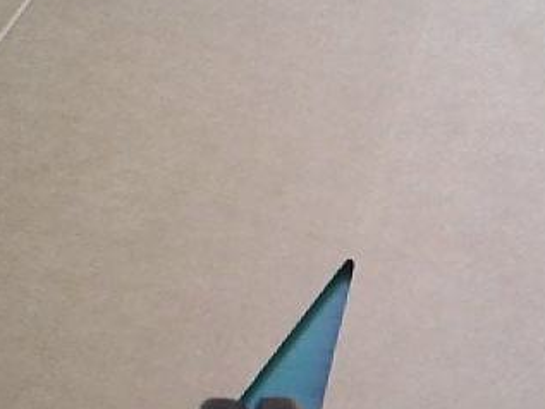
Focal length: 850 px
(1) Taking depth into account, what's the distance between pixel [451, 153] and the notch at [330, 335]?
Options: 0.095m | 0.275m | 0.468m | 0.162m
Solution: 0.095m
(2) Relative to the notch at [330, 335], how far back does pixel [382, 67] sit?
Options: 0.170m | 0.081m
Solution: 0.081m
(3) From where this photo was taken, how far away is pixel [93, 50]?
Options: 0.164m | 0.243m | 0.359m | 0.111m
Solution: 0.359m
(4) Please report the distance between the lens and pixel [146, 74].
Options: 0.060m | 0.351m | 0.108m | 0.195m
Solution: 0.351m
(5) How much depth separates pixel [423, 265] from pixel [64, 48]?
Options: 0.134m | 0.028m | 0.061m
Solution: 0.061m
